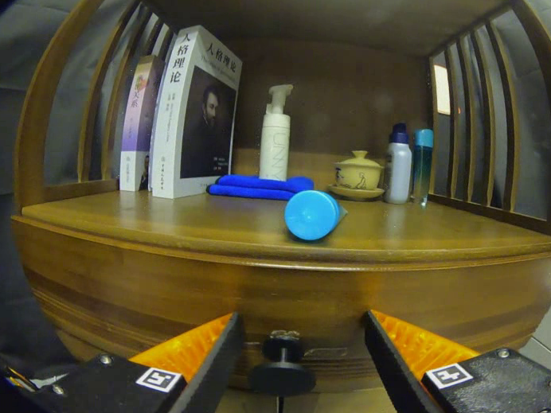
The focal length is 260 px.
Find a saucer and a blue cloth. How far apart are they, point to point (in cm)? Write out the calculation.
Saucer: at (353, 193), depth ~ 36.9 cm
Blue cloth: at (237, 185), depth ~ 34.3 cm
Gap in the image plane ~ 16.2 cm
Depth gap = 36.9 - 34.3 = 2.6 cm
Total distance = sqrt(gap in the image plane**2 + depth gap**2) = sqrt(16.2**2 + 2.6**2) = 16.4 cm
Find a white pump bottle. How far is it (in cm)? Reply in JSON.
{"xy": [276, 119], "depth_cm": 37.4}
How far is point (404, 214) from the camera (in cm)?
27.9
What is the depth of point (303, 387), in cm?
10.4
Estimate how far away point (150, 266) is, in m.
0.135
